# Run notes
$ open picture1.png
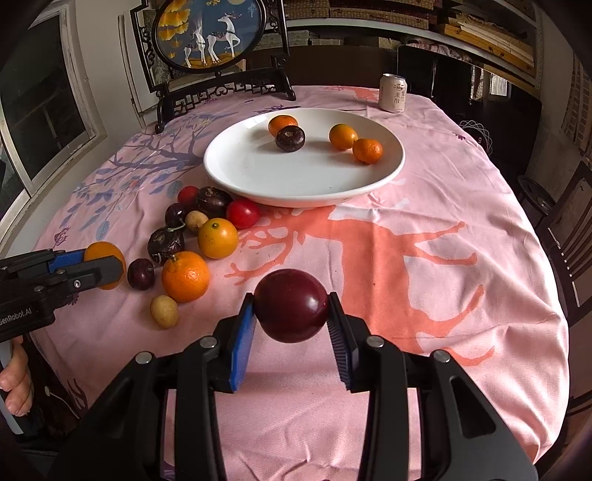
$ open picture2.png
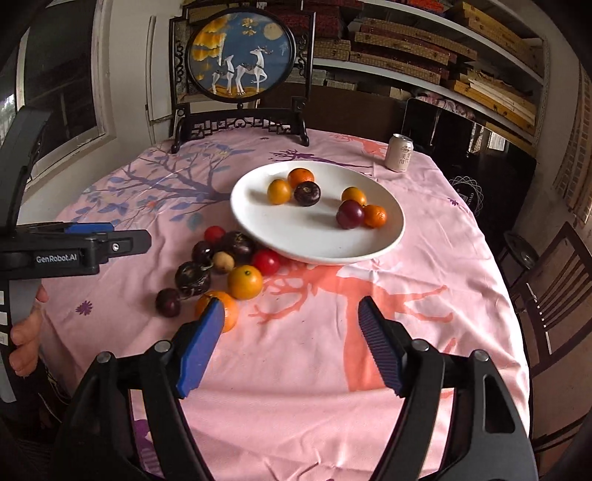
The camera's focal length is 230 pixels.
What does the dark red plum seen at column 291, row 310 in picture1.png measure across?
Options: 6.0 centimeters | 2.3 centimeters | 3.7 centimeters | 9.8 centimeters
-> 3.7 centimeters
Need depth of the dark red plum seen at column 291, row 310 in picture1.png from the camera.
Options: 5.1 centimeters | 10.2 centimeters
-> 10.2 centimeters
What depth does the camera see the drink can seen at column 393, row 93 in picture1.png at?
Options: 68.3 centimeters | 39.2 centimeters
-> 39.2 centimeters
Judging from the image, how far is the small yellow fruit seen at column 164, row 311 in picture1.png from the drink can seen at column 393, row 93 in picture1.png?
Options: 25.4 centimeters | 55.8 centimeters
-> 55.8 centimeters
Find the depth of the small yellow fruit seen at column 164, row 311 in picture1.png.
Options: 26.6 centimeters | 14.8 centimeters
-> 14.8 centimeters
